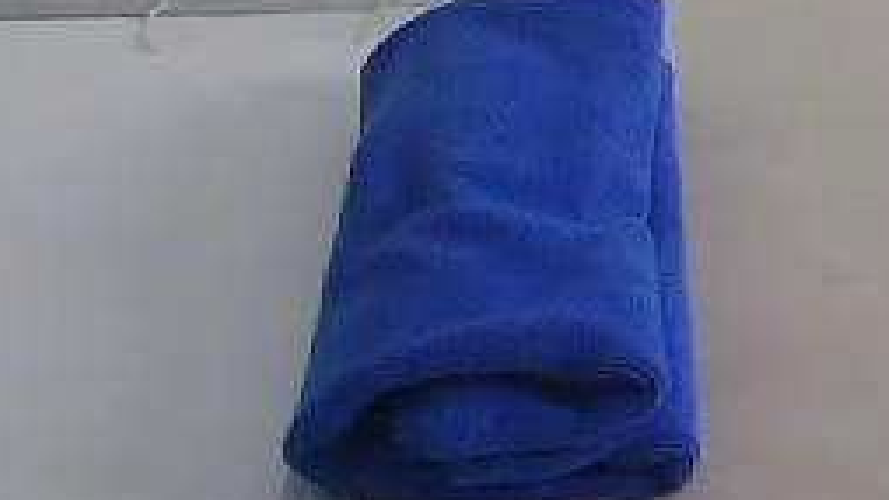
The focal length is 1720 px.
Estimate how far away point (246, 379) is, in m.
0.397
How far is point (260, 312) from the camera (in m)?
0.417
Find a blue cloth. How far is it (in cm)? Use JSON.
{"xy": [502, 347], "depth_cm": 34.3}
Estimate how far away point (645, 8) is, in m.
0.447
